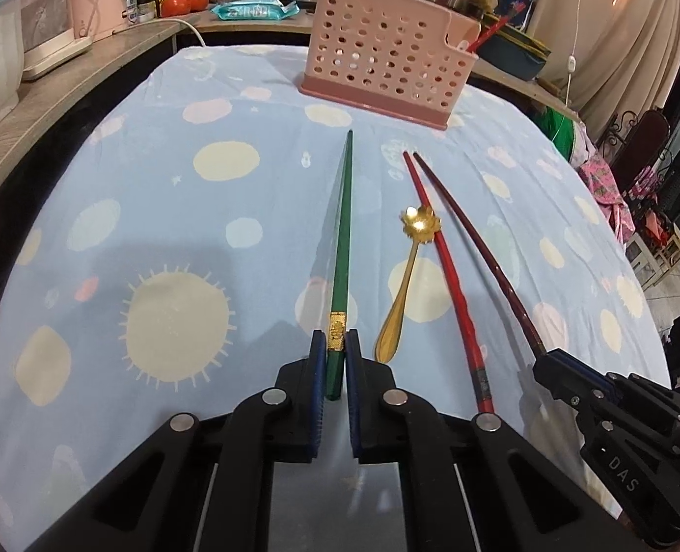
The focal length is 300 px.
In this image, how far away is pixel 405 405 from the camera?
73 millimetres

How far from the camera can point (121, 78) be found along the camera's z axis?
0.905 feet

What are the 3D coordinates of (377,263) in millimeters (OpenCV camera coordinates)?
(23, -8, 189)

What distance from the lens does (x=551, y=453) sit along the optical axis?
13.7 cm

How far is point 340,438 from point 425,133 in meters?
0.304

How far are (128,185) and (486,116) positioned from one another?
485 millimetres

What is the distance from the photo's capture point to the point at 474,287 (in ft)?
0.637

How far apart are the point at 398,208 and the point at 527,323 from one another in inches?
5.00

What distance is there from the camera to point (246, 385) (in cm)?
13.5

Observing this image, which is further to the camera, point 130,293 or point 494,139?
point 494,139

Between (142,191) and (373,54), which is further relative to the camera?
(373,54)

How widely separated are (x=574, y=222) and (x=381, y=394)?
0.351 metres

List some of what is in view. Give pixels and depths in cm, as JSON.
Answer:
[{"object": "pink perforated plastic utensil basket", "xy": [384, 52], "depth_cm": 25.0}, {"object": "dark maroon chopstick", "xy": [491, 264], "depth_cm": 20.3}, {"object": "long green chopstick", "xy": [343, 246], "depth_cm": 18.2}]

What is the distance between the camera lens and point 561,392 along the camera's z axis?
4.94 inches

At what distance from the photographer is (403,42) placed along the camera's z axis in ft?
0.776

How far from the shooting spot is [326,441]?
129mm

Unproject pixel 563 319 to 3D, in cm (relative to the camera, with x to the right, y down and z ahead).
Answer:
(18.4, 3.8, 19.7)

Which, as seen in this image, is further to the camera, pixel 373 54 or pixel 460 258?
pixel 373 54
